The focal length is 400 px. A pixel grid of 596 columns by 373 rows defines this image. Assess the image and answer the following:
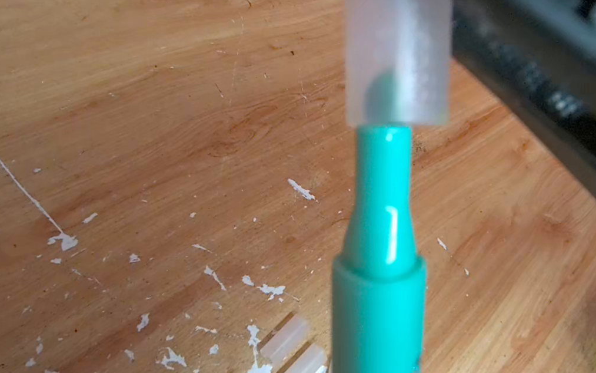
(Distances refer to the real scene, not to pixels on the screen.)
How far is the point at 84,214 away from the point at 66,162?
0.045 m

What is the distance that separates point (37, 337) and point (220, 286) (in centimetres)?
11.1

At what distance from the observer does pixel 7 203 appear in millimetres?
314

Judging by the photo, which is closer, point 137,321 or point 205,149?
point 137,321

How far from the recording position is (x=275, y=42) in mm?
449

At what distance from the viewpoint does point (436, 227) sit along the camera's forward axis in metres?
0.365

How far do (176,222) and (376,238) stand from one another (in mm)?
292

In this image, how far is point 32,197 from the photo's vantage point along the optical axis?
319 mm

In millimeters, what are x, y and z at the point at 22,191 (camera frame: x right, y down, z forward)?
(-192, 5, 320)

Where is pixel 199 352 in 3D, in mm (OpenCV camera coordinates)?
(-65, 107, 281)

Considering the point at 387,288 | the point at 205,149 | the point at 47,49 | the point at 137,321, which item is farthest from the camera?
the point at 47,49

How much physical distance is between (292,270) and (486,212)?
0.212 metres

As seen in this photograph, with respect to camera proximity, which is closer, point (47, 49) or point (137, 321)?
point (137, 321)

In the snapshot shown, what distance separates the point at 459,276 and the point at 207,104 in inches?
10.84

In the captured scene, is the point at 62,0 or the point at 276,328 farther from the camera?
the point at 62,0

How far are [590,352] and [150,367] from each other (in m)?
0.372

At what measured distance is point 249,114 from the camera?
15.50 inches

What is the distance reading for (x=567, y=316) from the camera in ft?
1.111

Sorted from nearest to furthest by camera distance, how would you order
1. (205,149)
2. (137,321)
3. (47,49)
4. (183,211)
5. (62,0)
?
(137,321)
(183,211)
(205,149)
(47,49)
(62,0)

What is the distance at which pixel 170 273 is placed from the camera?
0.305 m

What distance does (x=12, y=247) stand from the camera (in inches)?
11.79

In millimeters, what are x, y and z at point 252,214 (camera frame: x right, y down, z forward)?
(-35, 23, 340)

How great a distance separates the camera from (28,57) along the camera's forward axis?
14.97 inches
